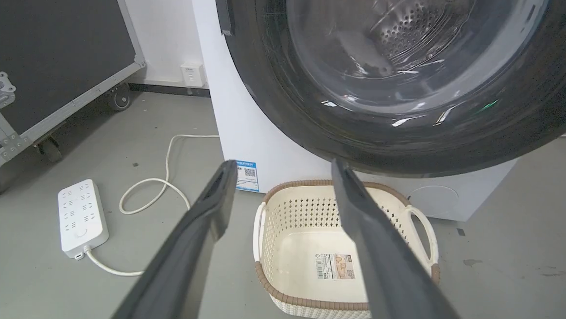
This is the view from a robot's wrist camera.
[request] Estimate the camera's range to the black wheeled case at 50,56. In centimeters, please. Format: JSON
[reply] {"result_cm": 69.0}
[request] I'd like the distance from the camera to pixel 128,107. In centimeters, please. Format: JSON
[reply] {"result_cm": 109.8}
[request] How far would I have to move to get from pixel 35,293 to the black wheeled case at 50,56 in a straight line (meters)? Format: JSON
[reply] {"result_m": 0.665}
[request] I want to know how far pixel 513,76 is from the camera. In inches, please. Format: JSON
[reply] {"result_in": 11.8}
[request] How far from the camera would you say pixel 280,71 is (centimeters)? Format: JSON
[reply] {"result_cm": 38.6}
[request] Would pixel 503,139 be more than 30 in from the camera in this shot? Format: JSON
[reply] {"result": false}
